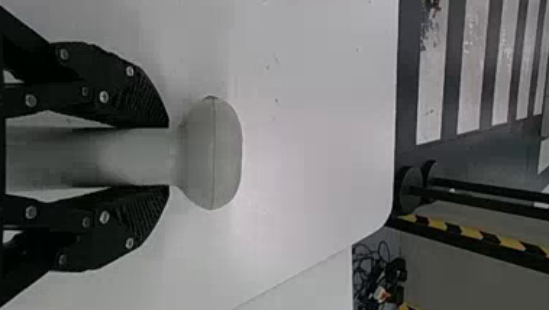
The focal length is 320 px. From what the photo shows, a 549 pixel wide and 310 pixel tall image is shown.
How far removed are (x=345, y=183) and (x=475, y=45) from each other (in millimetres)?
2984

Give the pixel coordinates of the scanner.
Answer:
(215, 152)

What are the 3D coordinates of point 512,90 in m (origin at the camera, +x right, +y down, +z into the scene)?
(2.675, -0.728, 3.569)

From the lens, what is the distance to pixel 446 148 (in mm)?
2531

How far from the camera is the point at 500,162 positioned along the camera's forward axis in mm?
3630

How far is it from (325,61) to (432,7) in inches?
87.01

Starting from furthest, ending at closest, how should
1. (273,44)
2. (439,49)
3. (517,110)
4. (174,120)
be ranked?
(517,110) → (439,49) → (273,44) → (174,120)

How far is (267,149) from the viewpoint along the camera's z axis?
0.283 m

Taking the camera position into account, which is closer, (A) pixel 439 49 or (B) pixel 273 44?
(B) pixel 273 44

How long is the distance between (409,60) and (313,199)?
1.924m

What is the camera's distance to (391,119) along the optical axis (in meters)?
0.425

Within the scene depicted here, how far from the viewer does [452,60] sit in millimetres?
2399

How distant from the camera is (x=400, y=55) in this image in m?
1.890

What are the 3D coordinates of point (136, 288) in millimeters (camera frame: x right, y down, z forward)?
(-97, 94, 218)

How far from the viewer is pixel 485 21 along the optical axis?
2.786m

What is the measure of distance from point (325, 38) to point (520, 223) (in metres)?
2.134

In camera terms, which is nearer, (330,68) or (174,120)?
(174,120)

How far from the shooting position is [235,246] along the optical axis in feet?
0.892
